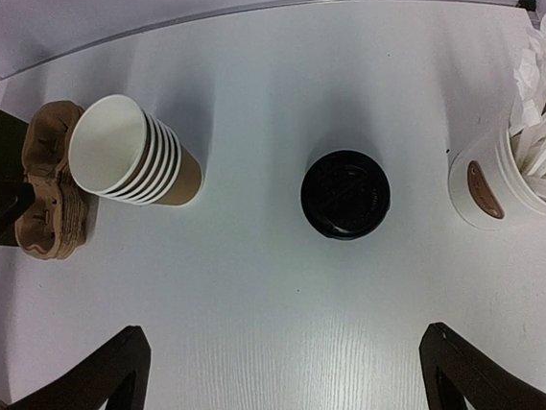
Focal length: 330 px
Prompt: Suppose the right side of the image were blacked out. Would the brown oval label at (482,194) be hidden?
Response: yes

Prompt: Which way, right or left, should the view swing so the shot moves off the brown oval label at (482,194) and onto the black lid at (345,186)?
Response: left

